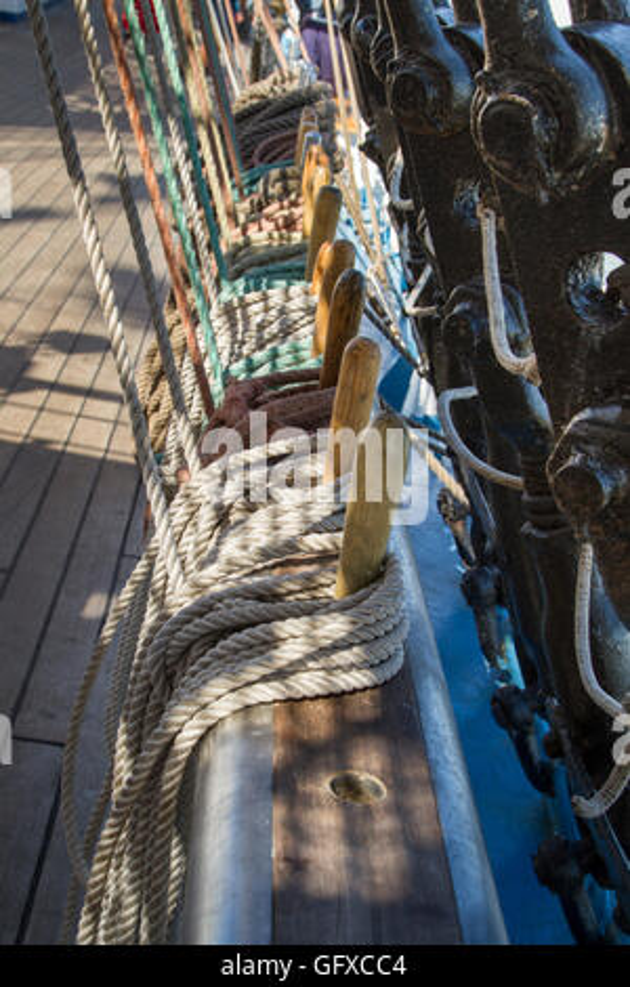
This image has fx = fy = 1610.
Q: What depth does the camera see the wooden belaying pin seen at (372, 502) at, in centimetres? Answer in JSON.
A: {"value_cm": 164.8}
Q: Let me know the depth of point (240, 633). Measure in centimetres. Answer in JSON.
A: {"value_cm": 168.6}
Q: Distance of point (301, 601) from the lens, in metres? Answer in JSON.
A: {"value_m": 1.729}
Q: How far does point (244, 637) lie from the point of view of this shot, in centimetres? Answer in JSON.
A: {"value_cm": 167.3}
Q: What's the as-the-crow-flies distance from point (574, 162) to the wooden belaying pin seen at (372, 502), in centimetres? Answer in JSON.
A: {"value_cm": 39.5}
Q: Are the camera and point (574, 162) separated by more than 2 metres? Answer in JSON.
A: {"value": false}
